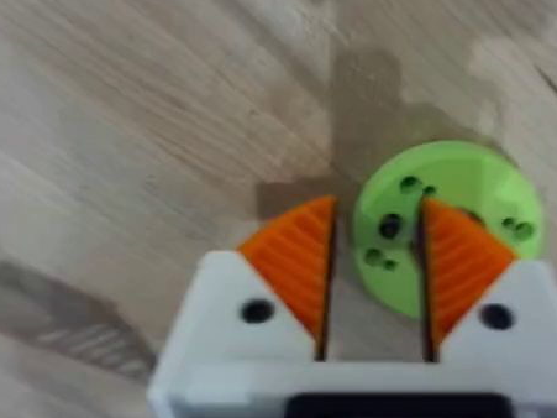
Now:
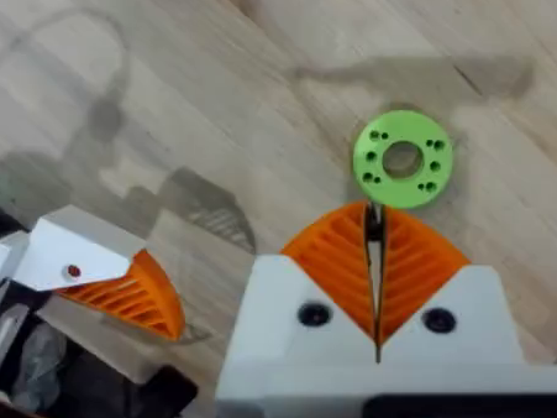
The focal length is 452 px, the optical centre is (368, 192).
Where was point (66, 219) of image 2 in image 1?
out of view
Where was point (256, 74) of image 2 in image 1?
[126, 89]
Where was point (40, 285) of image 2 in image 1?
out of view
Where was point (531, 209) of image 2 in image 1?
out of view
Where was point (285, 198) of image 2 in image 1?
hidden
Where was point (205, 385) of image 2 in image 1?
out of view
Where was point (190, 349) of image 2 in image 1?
out of view
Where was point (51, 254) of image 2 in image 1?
out of view
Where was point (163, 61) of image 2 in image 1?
out of view
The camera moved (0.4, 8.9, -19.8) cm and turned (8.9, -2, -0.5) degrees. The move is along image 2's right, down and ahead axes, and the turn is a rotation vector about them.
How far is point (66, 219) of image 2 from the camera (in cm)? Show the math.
Match in image 1: out of view, so can't triangulate
Estimated depth ≈ 25.8 cm
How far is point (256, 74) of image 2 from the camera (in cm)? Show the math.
Match in image 1: (126, 89)
Lens distortion: small
With the camera's turn undone = (126, 89) rotated by (-8.9, 2, 0.5) degrees = (152, 160)
Shift in x = 152 - 256 = -104 px
Pixels from centre = 152 - 368 = -216 px
Depth = (focal length * move right - pixels from centre * move ahead) / shift = (452 * 0.4 - (-216) * (-19.8)) / (-104) = (180.8 - 4276.8) / (-104) = -4096 / (-104) = 39.4 cm
